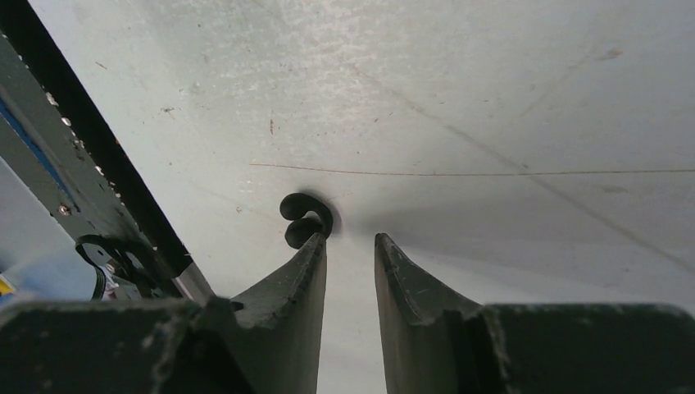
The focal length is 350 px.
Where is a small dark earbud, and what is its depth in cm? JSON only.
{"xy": [297, 204], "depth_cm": 15.7}
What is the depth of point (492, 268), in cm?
13.8
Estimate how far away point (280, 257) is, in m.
0.198
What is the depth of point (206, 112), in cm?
15.4
